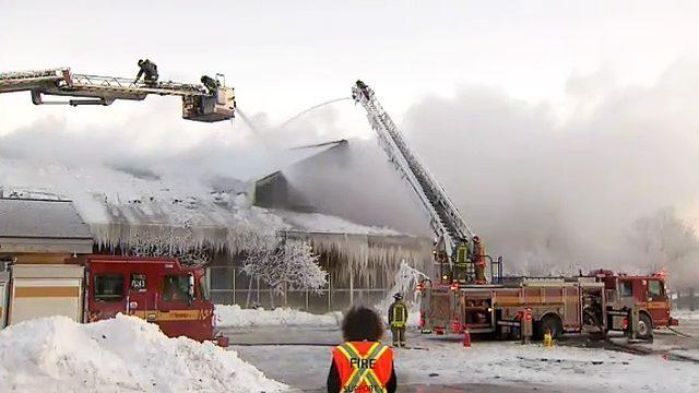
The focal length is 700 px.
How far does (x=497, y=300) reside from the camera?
19078 mm

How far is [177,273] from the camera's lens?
13.8 meters

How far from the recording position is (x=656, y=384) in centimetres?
1176

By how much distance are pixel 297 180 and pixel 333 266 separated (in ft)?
19.2

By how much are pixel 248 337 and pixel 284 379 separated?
8.83m

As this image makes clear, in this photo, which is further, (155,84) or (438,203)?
(438,203)

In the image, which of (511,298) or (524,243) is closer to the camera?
(511,298)

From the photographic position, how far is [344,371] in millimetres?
4043

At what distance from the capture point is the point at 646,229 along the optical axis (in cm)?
3188

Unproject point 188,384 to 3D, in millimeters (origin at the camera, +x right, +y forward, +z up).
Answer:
(-2293, 9969, -2681)

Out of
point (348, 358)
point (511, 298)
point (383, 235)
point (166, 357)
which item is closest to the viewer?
point (348, 358)

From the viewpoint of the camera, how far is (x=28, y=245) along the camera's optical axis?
476 inches

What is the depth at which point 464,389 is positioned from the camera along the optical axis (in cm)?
1126

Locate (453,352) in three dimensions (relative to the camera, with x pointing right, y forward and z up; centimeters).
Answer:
(243, 1630, -362)

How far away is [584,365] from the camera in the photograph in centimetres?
1423

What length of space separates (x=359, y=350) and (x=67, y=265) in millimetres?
9829

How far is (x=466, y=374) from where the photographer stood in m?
12.9

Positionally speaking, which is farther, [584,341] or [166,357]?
[584,341]

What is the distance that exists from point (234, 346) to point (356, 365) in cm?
1427

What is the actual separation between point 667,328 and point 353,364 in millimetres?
21892

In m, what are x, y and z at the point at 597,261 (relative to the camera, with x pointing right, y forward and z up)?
(11.44, 32.25, -2.99)

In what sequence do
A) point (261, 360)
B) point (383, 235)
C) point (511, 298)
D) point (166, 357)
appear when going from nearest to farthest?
point (166, 357)
point (261, 360)
point (511, 298)
point (383, 235)

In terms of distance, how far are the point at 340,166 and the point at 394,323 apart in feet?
60.2
